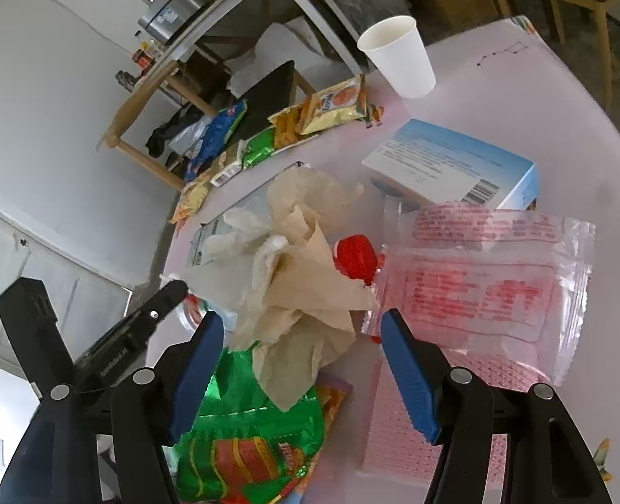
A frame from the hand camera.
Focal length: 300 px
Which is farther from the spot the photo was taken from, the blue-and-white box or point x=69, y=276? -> point x=69, y=276
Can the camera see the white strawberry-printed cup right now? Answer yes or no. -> No
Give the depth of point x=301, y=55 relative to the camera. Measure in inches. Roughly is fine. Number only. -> 50
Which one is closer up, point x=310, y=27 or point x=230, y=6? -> point x=230, y=6
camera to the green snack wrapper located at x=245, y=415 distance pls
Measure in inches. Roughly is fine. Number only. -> 8
